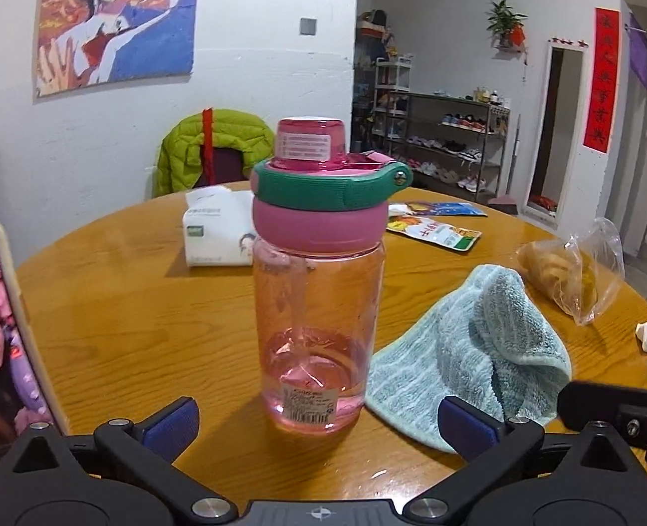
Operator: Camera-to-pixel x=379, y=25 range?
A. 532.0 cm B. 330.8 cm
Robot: B
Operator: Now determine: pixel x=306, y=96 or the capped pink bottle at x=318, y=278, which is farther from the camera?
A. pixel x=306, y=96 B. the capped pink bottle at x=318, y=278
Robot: A
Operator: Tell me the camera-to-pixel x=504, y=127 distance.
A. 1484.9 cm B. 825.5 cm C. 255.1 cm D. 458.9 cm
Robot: C
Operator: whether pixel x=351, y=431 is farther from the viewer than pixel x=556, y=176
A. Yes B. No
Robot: B
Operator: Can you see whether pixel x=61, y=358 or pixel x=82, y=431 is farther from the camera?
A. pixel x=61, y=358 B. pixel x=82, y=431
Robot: A
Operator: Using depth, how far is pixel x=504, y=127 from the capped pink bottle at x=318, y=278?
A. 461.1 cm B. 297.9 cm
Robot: B
